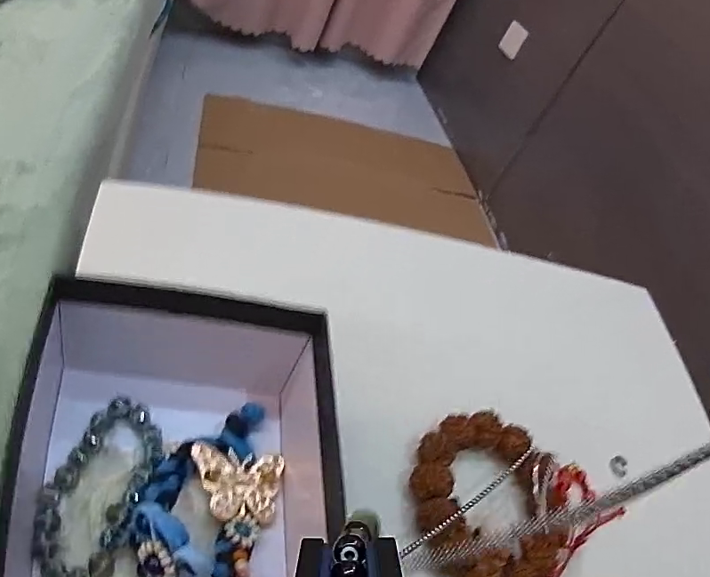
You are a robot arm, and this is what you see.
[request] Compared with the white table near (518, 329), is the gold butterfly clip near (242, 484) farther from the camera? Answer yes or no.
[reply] no
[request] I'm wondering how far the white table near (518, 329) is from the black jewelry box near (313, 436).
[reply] 0.200 metres
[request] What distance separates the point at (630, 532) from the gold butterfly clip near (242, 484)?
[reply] 0.223 metres
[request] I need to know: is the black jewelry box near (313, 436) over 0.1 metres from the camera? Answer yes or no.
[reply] yes
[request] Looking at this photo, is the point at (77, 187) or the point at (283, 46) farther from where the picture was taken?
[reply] the point at (283, 46)
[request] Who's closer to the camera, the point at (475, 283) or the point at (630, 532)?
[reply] the point at (630, 532)
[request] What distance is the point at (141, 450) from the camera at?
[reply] 0.196 metres
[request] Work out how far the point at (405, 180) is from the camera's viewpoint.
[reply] 1.289 metres
